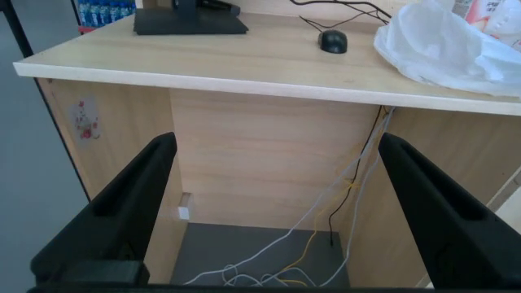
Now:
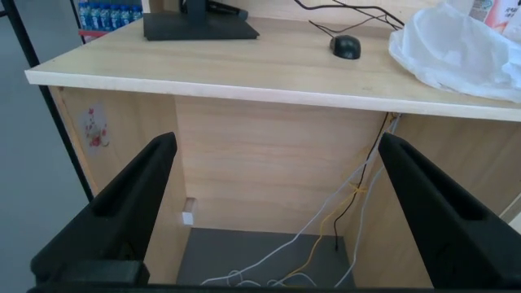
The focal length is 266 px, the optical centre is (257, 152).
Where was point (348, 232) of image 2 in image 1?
[343, 227]
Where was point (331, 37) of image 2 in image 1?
[320, 32]
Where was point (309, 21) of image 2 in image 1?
[300, 16]
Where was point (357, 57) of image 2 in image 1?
[344, 51]
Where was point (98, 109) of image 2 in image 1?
[89, 102]
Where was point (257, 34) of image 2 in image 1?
[246, 29]
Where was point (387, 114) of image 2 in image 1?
[379, 109]
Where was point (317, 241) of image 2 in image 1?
[312, 236]
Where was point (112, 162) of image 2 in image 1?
[105, 155]
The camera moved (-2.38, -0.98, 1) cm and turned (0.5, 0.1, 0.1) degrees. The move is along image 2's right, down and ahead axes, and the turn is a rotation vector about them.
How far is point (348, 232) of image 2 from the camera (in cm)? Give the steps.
Same point in image 1: (343, 227)
Lens distortion: small
Without the rotation = (343, 227) rotated by (-0.5, -0.1, -0.1) degrees = (343, 229)
Shift in x = 343 − 348 = -5 px, too small to triangulate
Depth by eye ≈ 117.0 cm
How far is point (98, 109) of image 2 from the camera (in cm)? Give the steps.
Same point in image 1: (89, 102)
Lens distortion: small
Without the rotation = (89, 102) rotated by (-0.5, -0.1, -0.1) degrees = (89, 105)
Shift in x = 89 − 98 = -9 px, too small to triangulate
Depth by eye ≈ 47.8 cm
